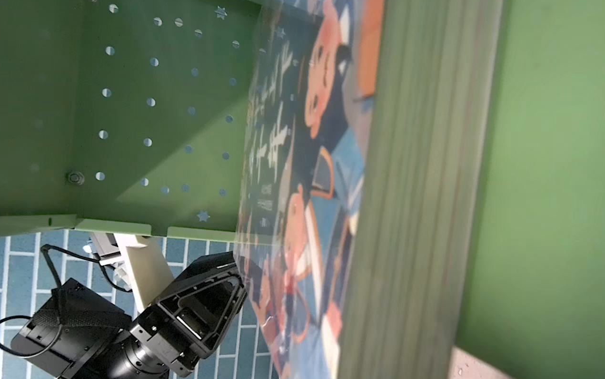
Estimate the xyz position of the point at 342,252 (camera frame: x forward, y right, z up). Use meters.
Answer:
(0.065, 0.009, -0.012)

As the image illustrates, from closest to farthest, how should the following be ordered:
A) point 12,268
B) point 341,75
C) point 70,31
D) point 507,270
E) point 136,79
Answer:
1. point 507,270
2. point 341,75
3. point 70,31
4. point 136,79
5. point 12,268

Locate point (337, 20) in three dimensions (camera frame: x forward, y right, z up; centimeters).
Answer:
(8.4, 0.9, 3.8)

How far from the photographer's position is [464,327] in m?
0.063

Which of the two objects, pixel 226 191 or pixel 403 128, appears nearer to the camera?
pixel 403 128

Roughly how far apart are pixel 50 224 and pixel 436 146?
239mm

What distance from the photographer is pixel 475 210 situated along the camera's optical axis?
0.063m

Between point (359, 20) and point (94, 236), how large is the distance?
29.0 centimetres

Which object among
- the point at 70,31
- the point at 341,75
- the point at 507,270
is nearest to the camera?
the point at 507,270

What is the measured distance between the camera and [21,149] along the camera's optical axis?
20.3cm

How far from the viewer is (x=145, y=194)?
0.276 m

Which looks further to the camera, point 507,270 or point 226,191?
point 226,191

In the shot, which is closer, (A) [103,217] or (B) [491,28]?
(B) [491,28]

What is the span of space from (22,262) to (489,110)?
2.578 ft

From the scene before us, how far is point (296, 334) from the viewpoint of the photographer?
0.278ft

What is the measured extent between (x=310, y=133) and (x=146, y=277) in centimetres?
24.6

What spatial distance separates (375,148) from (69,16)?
0.280 metres

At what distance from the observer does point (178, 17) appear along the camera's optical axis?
29.1 cm

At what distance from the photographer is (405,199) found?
0.060 meters

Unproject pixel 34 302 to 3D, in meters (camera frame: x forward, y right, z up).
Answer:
(0.622, -0.485, -0.197)

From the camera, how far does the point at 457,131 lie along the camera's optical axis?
0.061 meters

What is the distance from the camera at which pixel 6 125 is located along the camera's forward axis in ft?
0.630

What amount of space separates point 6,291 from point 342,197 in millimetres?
779
